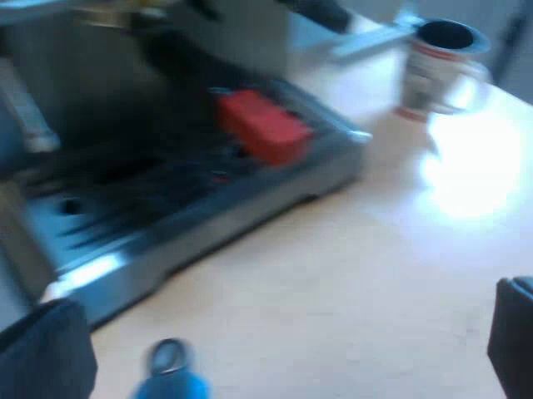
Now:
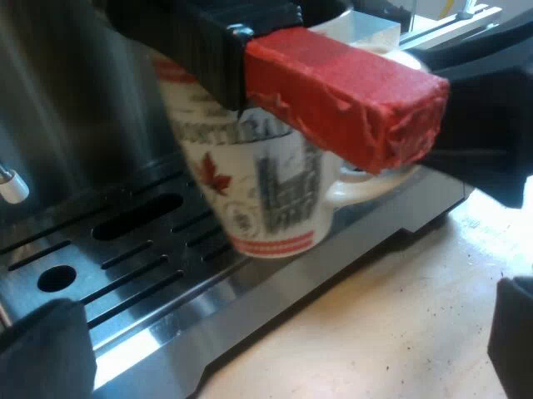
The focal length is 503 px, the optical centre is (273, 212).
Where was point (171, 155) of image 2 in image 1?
[147, 125]
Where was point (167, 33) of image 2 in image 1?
[172, 78]
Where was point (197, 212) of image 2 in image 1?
[168, 170]
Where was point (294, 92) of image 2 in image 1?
[237, 126]
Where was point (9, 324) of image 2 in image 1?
[42, 235]
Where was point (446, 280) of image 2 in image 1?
[335, 229]
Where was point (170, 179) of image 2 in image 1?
[147, 143]
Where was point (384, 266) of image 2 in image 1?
[295, 217]
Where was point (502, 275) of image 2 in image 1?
[372, 229]
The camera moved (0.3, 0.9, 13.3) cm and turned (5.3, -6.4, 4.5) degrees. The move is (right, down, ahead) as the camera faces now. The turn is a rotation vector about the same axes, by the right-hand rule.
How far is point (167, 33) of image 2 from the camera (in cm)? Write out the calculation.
Same point in image 1: (172, 78)
Lens distortion: small
Corrected for the turn = (172, 78) rotated by (-5.3, 6.4, -4.5) degrees = (223, 134)
Disparity in y = 134 - 33 = 101 px
Pixels from centre = 134 - 212 = -78 px
Depth = (focal length * move down - pixels from centre * move ahead) / disparity = (503 * 0.9 - (-78) * 13.3) / 101 = (452.7 - (-1037.4)) / 101 = 1490.1 / 101 = 14.8 cm
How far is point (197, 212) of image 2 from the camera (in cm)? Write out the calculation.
Same point in image 1: (168, 170)
Lens distortion: small
Corrected for the turn = (168, 170) rotated by (-5.3, 6.4, -4.5) degrees = (225, 223)
Disparity in x = 225 - 197 = 28 px
Pixels from centre = 225 - 273 = -48 px
Depth = (focal length * move right - pixels from centre * move ahead) / disparity = (503 * 0.3 - (-48) * 13.3) / 28 = (150.9 - (-638.4)) / 28 = 789.3 / 28 = 28.2 cm
